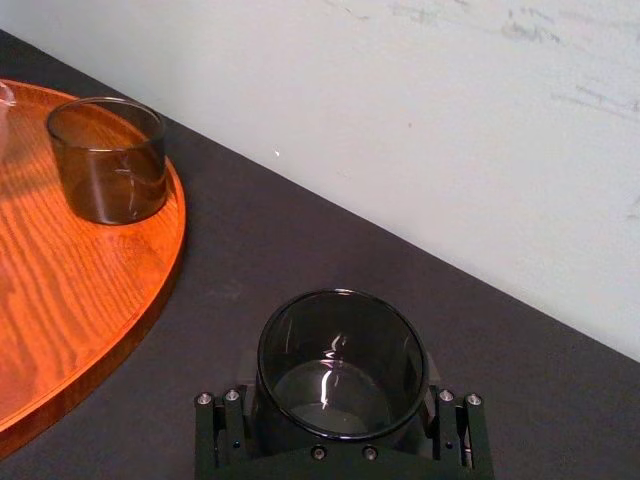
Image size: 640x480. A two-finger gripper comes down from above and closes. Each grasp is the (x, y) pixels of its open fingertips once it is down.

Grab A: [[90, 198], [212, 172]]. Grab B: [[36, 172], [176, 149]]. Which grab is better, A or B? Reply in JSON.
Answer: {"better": "B", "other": "slips"}

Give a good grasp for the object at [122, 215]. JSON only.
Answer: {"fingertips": [[34, 162], [182, 158]]}

